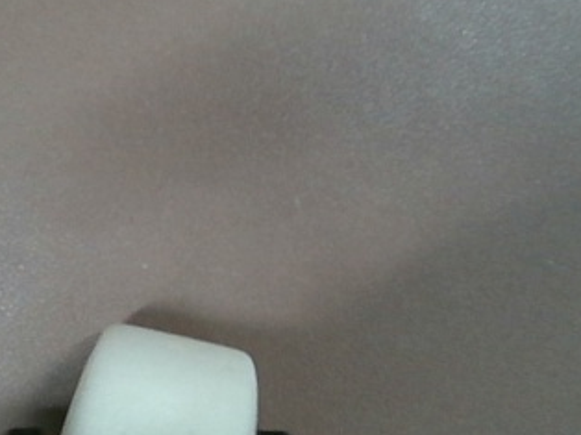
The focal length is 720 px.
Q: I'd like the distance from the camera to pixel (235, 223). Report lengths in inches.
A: roughly 6.5 inches
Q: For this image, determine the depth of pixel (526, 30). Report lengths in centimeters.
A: roughly 17.8 centimeters
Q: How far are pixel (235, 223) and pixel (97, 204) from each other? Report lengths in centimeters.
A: roughly 3.2 centimeters
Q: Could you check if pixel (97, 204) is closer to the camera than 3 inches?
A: no
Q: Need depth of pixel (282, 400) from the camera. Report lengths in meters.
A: roughly 0.166 meters
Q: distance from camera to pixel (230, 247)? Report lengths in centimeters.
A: roughly 16.5 centimeters
